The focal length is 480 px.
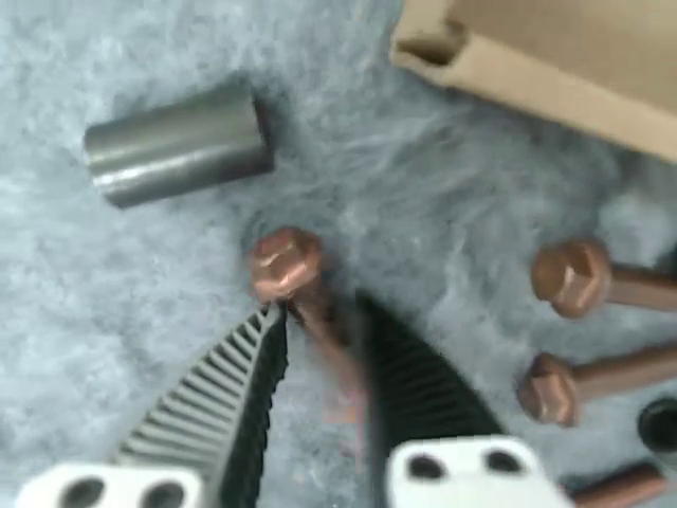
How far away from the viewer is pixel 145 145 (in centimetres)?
10.0

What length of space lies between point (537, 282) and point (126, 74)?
109 millimetres

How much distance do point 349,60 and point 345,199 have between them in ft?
0.10

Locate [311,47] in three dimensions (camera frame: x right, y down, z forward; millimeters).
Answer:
(-5, -45, 106)

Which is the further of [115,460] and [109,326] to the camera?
[109,326]

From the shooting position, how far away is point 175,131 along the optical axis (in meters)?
0.10

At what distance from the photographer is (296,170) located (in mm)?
115

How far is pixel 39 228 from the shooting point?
116mm

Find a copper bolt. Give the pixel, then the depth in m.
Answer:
[287, 264], 0.105 m

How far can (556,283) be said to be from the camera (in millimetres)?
116

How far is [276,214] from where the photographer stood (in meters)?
0.12

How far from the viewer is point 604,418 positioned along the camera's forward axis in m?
0.14

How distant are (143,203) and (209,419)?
0.173 ft

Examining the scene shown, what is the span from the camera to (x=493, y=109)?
0.362 feet

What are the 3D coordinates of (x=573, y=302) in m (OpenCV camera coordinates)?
(0.057, 0.012, 0.114)

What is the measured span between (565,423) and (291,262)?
85 mm

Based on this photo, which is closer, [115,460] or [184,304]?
[115,460]
